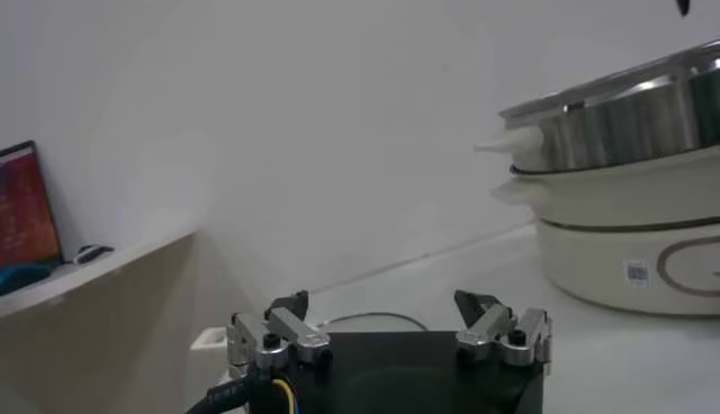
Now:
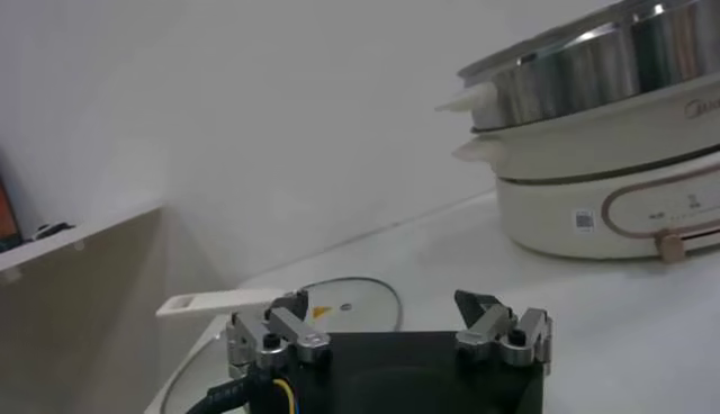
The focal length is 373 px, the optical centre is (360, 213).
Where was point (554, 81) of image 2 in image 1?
[605, 130]
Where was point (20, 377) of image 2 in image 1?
[51, 395]
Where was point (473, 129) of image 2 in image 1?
[512, 169]
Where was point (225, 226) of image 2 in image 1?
[255, 253]
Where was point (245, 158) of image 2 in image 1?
[277, 187]
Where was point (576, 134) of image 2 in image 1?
[629, 184]
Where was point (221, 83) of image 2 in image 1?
[257, 115]
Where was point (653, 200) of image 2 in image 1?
[717, 257]
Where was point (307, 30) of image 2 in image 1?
[342, 65]
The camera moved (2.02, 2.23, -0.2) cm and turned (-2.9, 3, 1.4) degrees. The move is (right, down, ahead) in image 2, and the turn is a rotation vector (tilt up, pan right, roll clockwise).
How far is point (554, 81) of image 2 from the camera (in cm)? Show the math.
In image 1: (605, 130)
Lens distortion: small
With the camera's turn undone = (605, 130) rotated by (2.9, -3, -1.4) degrees = (579, 107)
Parallax in y = 107 − 81 = 26 px
Pixels from centre = 107 − 213 = -106 px
Depth = (focal length × move down − pixels from centre × move ahead) / parallax = (373 × 2.23 − (-106) × (-0.2)) / 26 = (831.79 − 21.2) / 26 = 810.59 / 26 = 31.2 cm
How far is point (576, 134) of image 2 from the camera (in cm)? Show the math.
In image 1: (629, 184)
Lens distortion: small
With the camera's turn undone = (629, 184) rotated by (2.9, -3, -1.4) degrees = (601, 160)
Parallax in y = 160 − 134 = 26 px
Pixels from centre = 160 − 213 = -53 px
Depth = (focal length × move down − pixels from centre × move ahead) / parallax = (373 × 2.23 − (-53) × (-0.2)) / 26 = (831.79 − 10.6) / 26 = 821.19 / 26 = 31.6 cm
